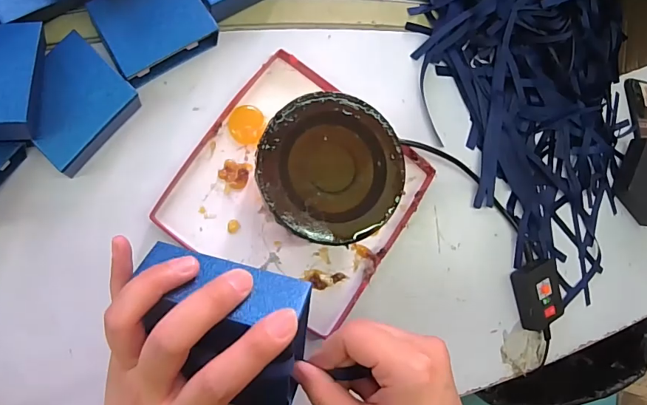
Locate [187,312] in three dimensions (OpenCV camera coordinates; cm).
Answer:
(-6.0, 4.8, 19.1)

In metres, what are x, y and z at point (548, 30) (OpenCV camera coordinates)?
(0.276, -0.211, 0.481)

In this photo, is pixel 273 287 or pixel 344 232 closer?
pixel 273 287

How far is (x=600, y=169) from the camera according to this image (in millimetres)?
529

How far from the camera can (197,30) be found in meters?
0.367

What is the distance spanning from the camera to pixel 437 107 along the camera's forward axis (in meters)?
0.464

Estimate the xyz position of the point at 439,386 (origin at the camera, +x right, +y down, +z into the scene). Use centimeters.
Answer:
(6.4, 10.0, 22.9)

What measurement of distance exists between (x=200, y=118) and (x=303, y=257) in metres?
0.154

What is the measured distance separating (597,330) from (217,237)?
503 mm

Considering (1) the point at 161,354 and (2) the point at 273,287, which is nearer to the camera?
(1) the point at 161,354

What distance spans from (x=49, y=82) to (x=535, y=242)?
1.697 feet

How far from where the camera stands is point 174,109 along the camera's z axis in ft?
1.267

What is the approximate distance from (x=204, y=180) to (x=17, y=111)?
17.0 centimetres

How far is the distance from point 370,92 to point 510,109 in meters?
0.172

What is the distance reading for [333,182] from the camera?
347 millimetres

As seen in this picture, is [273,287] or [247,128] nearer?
[273,287]

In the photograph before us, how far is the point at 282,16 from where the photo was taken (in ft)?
1.392

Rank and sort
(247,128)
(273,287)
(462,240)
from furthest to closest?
(462,240)
(247,128)
(273,287)

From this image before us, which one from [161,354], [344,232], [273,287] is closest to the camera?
[161,354]

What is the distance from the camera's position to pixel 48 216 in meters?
0.340

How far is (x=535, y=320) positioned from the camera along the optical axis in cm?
46.1

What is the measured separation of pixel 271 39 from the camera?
0.418 metres

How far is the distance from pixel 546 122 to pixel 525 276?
0.624 feet
